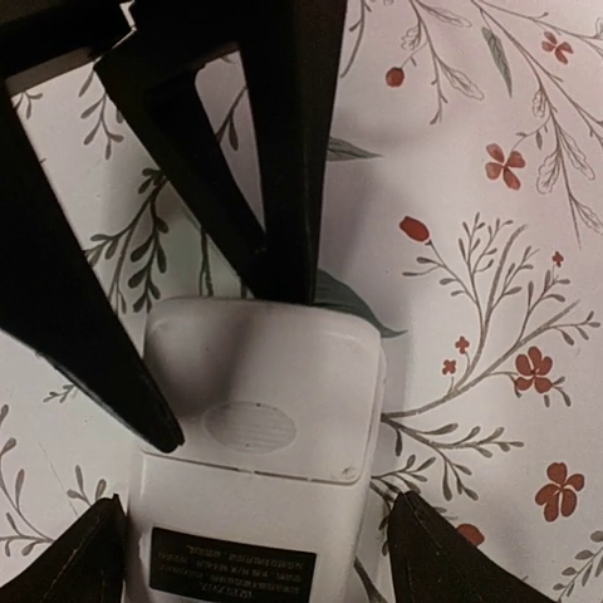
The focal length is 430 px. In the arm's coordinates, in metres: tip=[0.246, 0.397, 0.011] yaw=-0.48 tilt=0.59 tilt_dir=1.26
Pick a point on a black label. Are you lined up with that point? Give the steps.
Black label: pixel (200, 568)
Where the gripper would land: (255, 520)
Offset right in the image ~ -0.011 m
Offset up in the image ~ -0.009 m
Image right, in the arm's axes = (cos(yaw), sin(yaw)) = (cos(-0.48), sin(-0.48)) = (0.887, -0.462)
Image up, in the arm's axes = (-sin(yaw), cos(yaw)) = (0.462, 0.887)
Move = offset right * image right + offset up * image up = -0.011 * (0.887, -0.462) + (-0.009) * (0.462, 0.887) = (-0.014, -0.003) m
Target = tip + move = (0.246, 0.397) + (-0.014, -0.003) = (0.232, 0.394) m
Distance to move = sqrt((-0.014)**2 + (-0.003)**2) = 0.014 m
Lined up (within 0.02 m)? 0.014 < 0.02, so yes
